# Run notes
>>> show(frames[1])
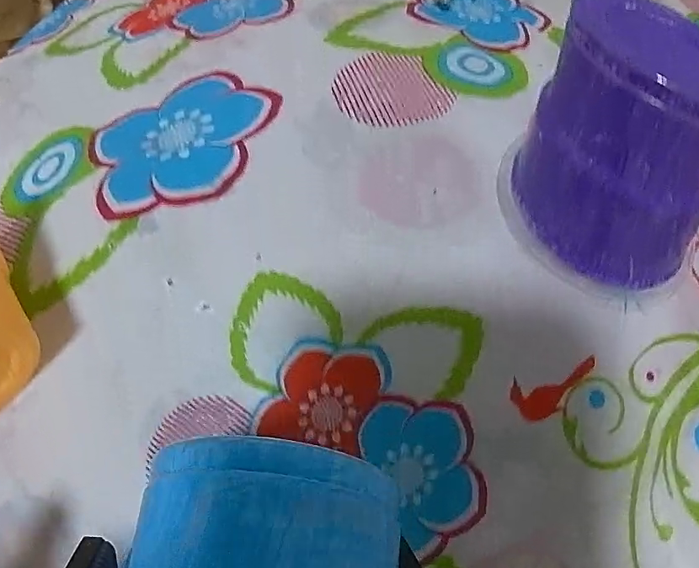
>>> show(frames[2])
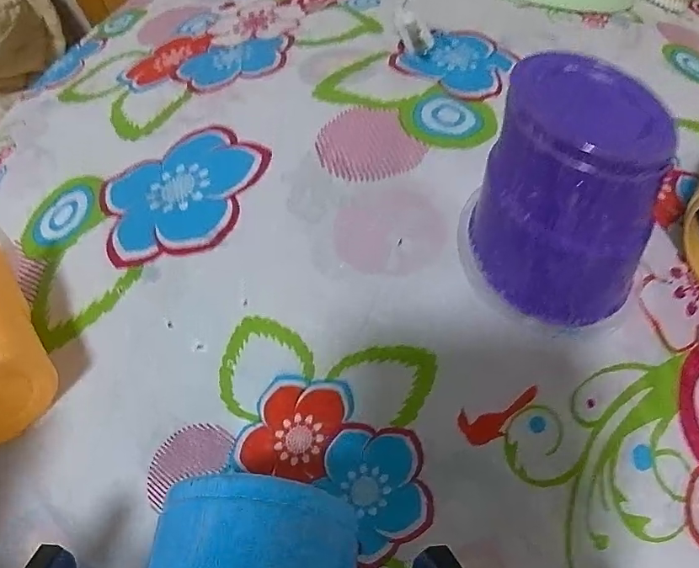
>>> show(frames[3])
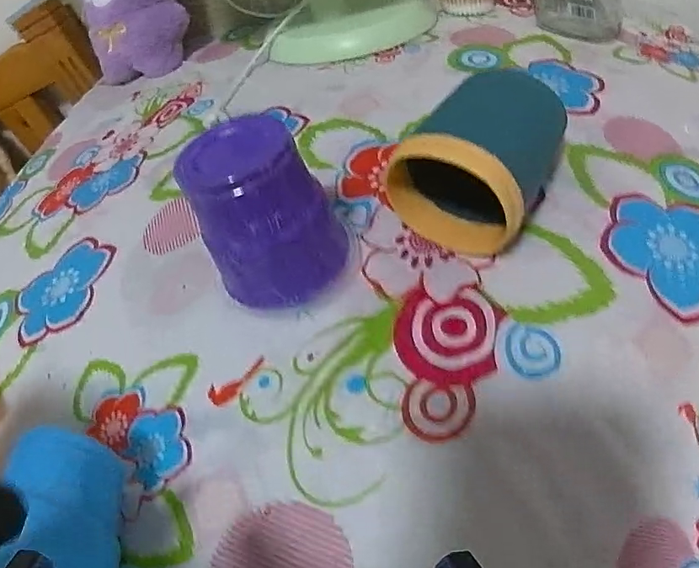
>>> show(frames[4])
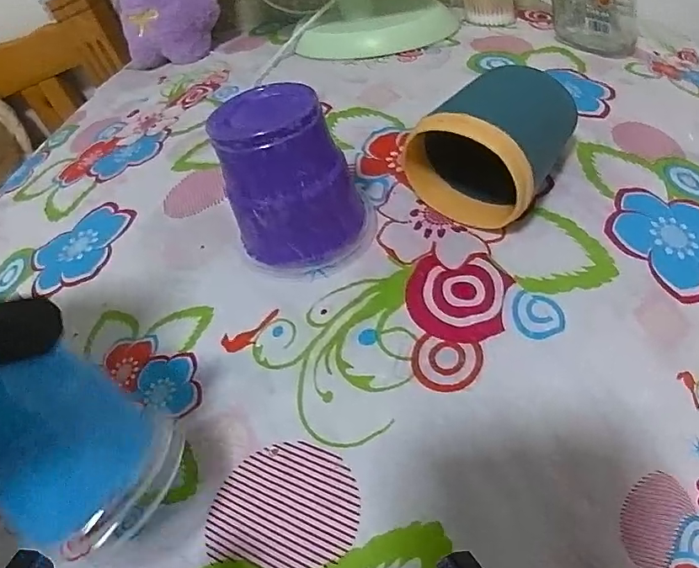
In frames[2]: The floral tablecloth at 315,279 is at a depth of 203 millimeters.
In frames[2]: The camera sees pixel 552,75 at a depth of 141 millimeters.
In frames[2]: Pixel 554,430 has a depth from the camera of 161 millimeters.
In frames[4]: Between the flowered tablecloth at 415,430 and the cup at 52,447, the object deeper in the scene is the flowered tablecloth.
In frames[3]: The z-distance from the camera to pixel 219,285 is 276 millimeters.
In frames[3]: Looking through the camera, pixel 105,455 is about 184 millimeters away.
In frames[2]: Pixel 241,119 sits 272 millimeters from the camera.
